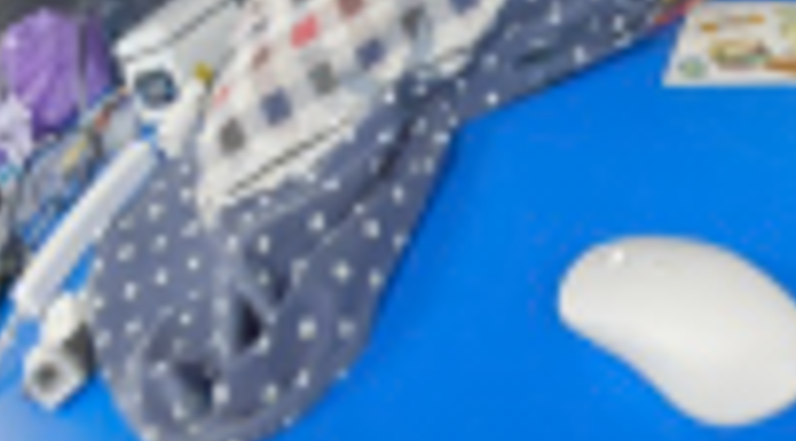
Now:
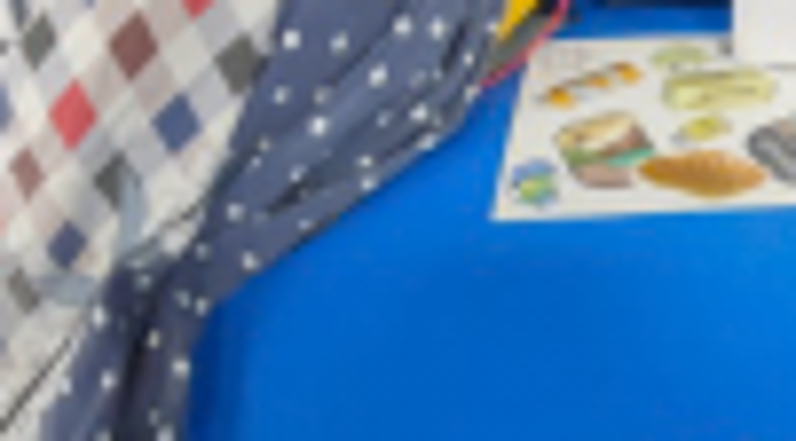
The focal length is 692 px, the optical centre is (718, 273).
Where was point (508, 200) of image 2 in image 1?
[672, 74]
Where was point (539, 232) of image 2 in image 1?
[691, 95]
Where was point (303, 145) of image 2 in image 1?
[542, 28]
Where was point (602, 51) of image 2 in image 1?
[740, 7]
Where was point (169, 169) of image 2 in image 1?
[454, 22]
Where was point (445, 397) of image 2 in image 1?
[627, 158]
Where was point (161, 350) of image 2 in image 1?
[425, 130]
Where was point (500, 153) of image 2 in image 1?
[668, 53]
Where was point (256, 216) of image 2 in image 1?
[504, 66]
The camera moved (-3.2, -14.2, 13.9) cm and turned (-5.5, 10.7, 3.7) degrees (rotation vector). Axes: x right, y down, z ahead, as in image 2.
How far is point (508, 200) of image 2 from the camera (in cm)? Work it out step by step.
In image 1: (672, 74)
Lens distortion: too large to triangulate
Depth by eye ≈ 29.7 cm
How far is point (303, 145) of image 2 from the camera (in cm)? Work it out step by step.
In image 1: (542, 28)
Lens distortion: too large to triangulate
Depth by eye ≈ 25.5 cm
